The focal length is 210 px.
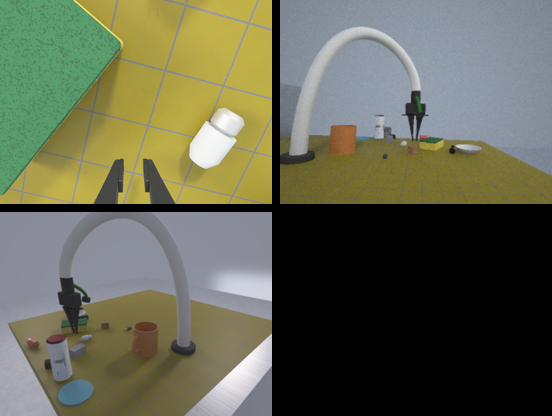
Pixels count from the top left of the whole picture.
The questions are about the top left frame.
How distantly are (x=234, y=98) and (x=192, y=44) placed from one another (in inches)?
1.86

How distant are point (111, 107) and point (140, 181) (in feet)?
0.209

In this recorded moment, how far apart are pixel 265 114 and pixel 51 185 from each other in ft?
0.548

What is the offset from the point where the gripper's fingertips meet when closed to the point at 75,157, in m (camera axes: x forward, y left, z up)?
(0.022, 0.044, -0.002)

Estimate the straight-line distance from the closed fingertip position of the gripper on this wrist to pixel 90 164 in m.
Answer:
0.042

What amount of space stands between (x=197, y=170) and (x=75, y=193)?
3.87 inches

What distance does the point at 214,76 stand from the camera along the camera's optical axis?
13.8 cm

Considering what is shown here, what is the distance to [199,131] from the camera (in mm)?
140

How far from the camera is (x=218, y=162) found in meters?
0.133

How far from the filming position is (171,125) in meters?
0.147

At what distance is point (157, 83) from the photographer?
138 mm

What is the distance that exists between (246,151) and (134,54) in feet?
0.357

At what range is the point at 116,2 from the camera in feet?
0.405

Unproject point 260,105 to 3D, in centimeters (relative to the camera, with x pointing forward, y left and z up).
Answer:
(14.5, -8.5, -0.2)

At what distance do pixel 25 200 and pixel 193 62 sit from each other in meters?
0.169

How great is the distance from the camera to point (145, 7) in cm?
12.5

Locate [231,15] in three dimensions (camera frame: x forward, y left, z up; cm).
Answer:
(12.8, -5.8, 5.3)

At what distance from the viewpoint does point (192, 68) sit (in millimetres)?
136

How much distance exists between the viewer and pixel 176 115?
145 millimetres

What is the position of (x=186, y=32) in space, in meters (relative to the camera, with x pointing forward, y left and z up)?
(0.130, -0.031, 0.044)
